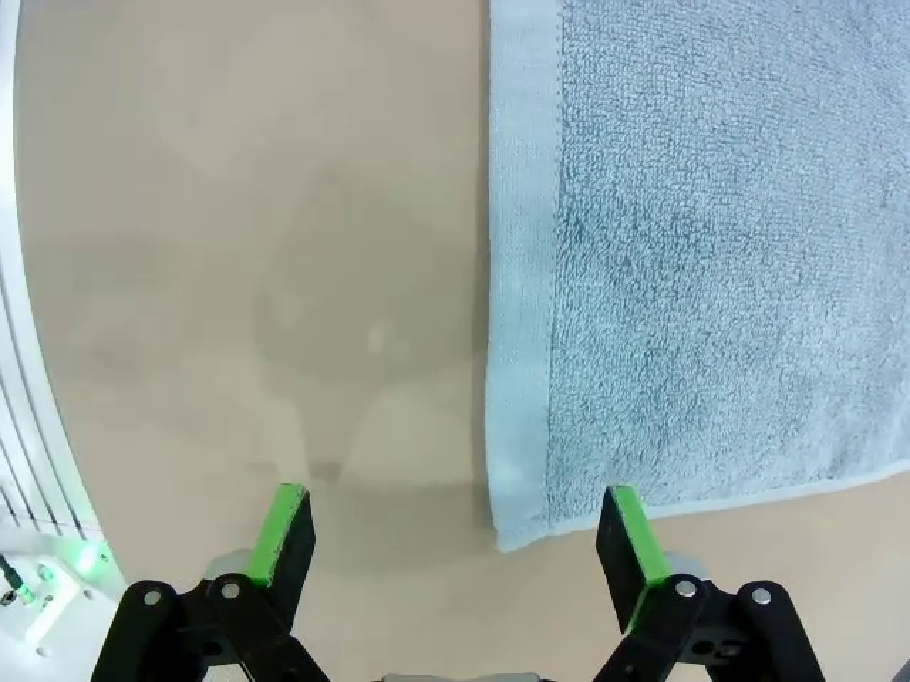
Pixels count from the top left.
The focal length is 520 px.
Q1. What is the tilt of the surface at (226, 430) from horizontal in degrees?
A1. 0

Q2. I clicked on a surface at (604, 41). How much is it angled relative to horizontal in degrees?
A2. 0

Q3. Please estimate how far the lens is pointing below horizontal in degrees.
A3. 70

